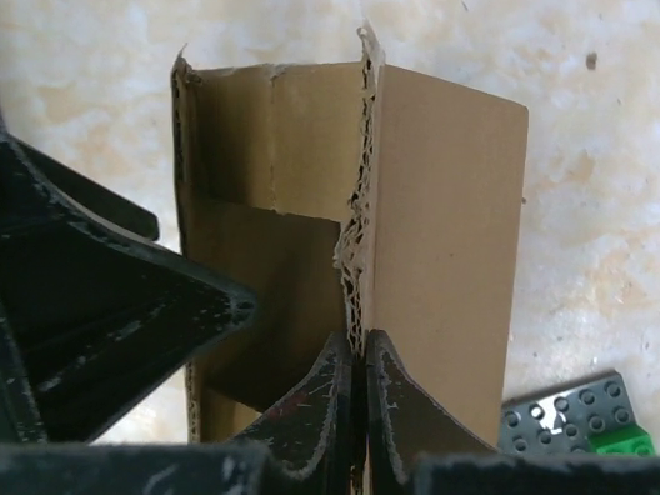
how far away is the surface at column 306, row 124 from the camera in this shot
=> 18.0 cm
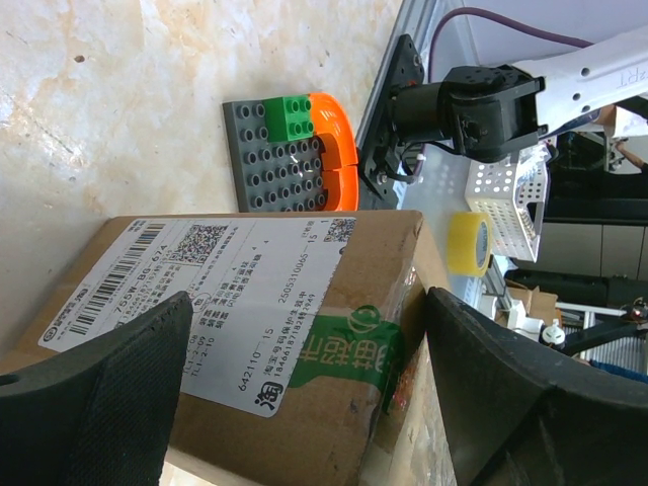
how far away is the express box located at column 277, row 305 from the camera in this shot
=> 14.2 cm
